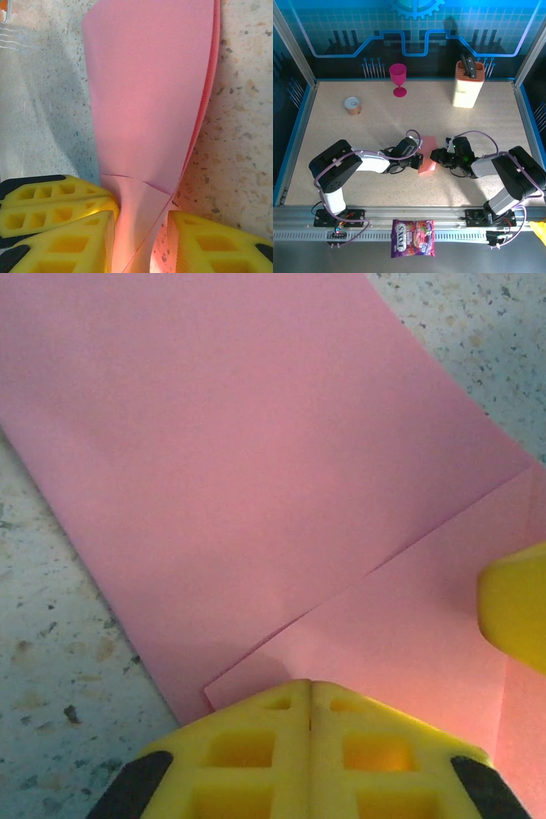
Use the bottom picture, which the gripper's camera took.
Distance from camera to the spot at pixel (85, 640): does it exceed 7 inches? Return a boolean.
false
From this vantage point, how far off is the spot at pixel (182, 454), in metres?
0.096
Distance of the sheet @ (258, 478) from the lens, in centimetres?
10.0
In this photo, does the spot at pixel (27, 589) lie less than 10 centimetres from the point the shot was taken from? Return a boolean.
true
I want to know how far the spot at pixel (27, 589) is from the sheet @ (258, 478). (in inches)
2.0
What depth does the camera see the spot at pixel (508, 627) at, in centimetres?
8.5
